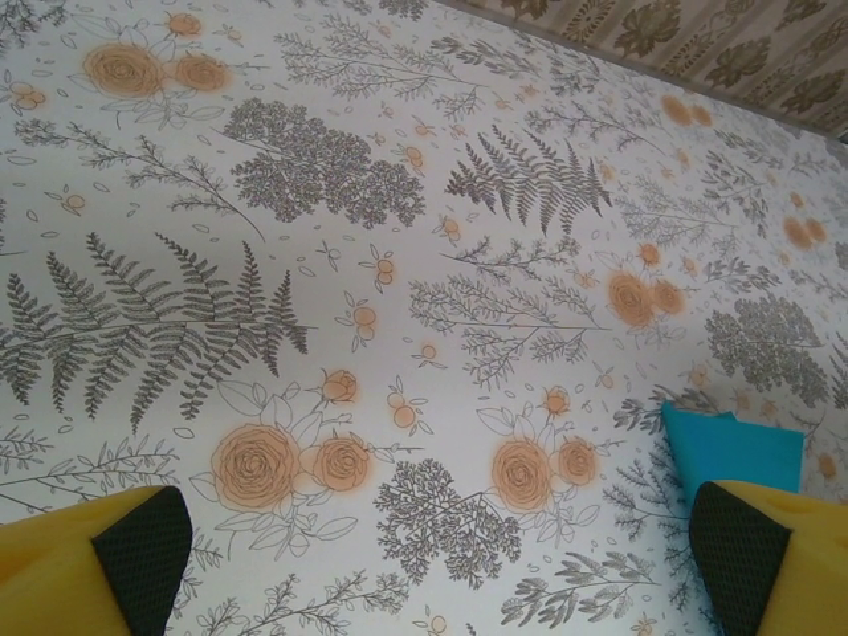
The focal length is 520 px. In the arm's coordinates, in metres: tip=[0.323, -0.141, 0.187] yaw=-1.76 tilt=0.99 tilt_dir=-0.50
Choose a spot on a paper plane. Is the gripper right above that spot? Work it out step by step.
Paper plane: at (732, 452)
Where the gripper would land: (281, 551)
Error right in the picture: about 0.284 m
Error up in the picture: about 0.062 m
Picture right, in the arm's axes = (cos(yaw), sin(yaw)) = (cos(-1.76), sin(-1.76)) = (-0.188, -0.982)
Picture up, in the arm's axes = (-sin(yaw), cos(yaw)) = (0.982, -0.188)
Move = error right * picture right + error up * picture up = 0.284 * (-0.188, -0.982) + 0.062 * (0.982, -0.188) = (0.007, -0.291) m
New position = tip + move = (0.323, -0.141) + (0.007, -0.291) = (0.330, -0.432) m
Distance to move = sqrt(0.007^2 + (-0.291)^2) = 0.291 m
Lined up (within 0.02 m)? 0.291 >= 0.02, so no
